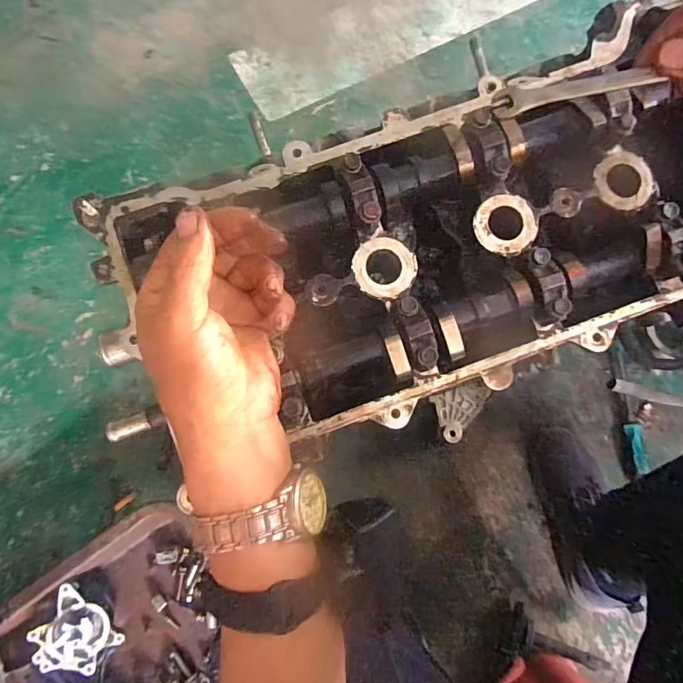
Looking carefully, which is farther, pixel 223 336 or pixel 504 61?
pixel 504 61

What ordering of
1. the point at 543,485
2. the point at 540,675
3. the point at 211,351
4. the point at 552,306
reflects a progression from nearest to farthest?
the point at 211,351 → the point at 552,306 → the point at 540,675 → the point at 543,485

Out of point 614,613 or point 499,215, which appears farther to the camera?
point 614,613

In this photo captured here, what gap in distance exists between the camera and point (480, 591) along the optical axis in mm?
737

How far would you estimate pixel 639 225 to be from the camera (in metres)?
0.318

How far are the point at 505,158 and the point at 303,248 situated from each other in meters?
0.143

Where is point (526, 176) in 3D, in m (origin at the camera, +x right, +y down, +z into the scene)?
(0.125, -0.112, 0.326)

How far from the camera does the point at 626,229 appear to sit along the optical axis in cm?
31.8

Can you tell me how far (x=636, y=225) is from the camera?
317 mm

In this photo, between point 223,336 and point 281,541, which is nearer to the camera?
point 223,336

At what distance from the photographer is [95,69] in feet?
3.308

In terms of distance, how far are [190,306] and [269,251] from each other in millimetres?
88

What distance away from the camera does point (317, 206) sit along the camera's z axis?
304mm

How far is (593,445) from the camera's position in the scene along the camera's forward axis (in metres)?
0.802

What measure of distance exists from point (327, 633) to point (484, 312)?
8.39 inches

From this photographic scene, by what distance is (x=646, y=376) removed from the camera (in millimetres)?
825

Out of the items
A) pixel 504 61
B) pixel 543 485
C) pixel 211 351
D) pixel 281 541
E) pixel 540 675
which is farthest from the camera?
pixel 504 61

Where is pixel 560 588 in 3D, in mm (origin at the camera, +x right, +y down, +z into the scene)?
(335, 380, 737)

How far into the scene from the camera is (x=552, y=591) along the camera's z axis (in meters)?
0.735

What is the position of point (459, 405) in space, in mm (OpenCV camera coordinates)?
(191, 105, 777)

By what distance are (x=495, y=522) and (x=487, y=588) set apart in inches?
3.86

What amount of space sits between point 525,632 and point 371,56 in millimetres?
1189

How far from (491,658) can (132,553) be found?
0.564 m
